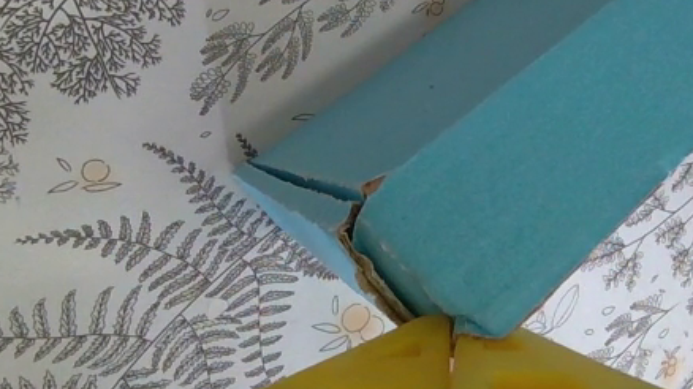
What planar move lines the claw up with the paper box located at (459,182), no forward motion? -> Right 0.0 in, up 0.9 in
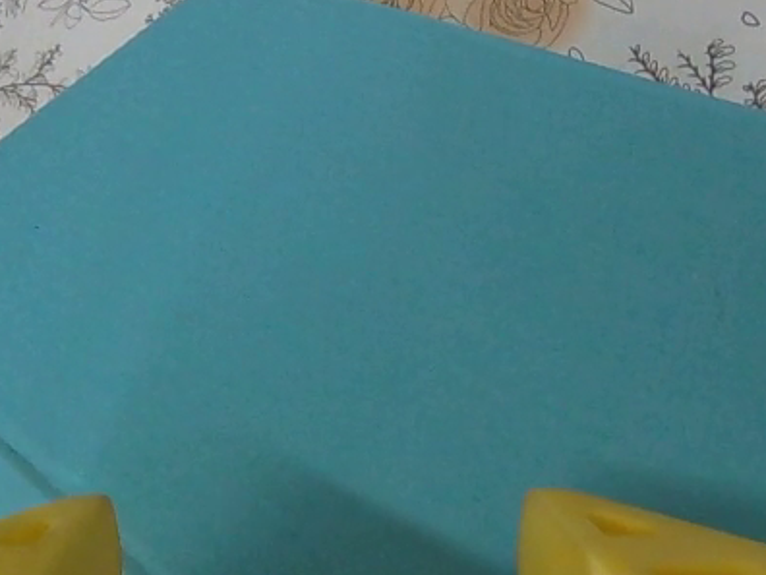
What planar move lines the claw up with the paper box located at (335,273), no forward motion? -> Right 0.1 in, up 0.4 in
